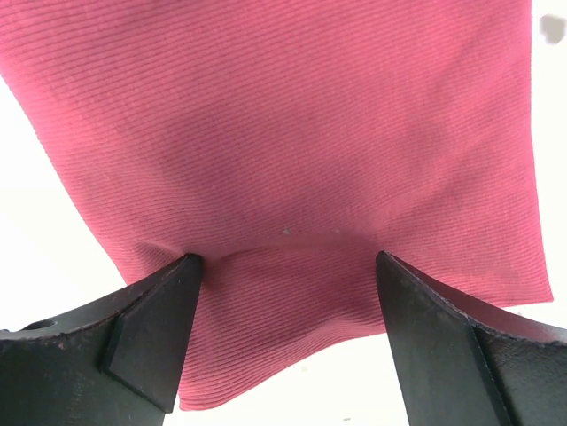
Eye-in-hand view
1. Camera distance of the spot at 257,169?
13.0cm.
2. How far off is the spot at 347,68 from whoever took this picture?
12.5cm.
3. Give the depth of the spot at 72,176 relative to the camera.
12.4cm.
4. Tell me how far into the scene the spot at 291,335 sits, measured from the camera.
14.9cm.
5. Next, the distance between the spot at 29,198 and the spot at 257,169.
9.2cm.
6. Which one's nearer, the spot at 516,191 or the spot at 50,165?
The spot at 50,165.
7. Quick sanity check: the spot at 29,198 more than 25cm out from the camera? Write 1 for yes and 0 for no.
0
